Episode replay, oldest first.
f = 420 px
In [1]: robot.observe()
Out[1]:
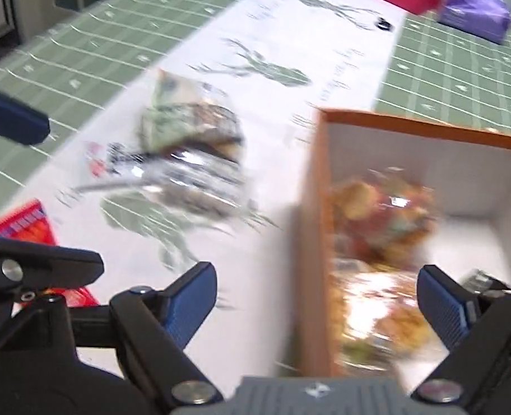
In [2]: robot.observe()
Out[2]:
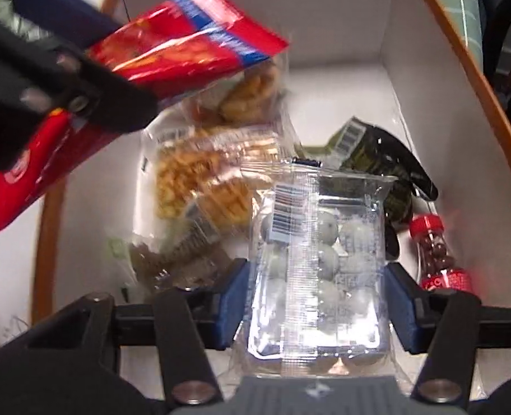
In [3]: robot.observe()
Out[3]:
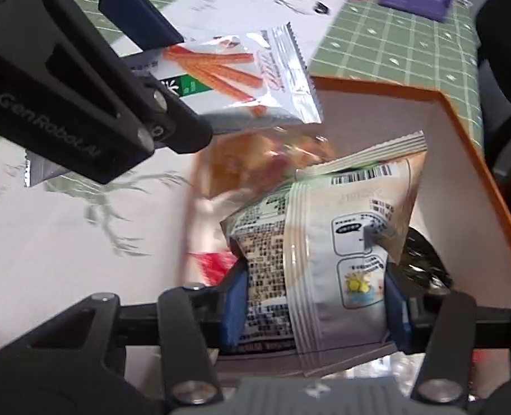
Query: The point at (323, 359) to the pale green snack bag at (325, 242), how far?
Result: 1.5 in.
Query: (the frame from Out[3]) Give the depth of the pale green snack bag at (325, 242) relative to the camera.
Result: 5.1 in.
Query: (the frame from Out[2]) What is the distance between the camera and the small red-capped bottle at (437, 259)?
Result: 9.4 in.
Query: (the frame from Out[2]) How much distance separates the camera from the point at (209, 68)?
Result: 5.8 in.
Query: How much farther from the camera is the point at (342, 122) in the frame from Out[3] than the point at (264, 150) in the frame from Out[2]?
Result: 4.3 in.
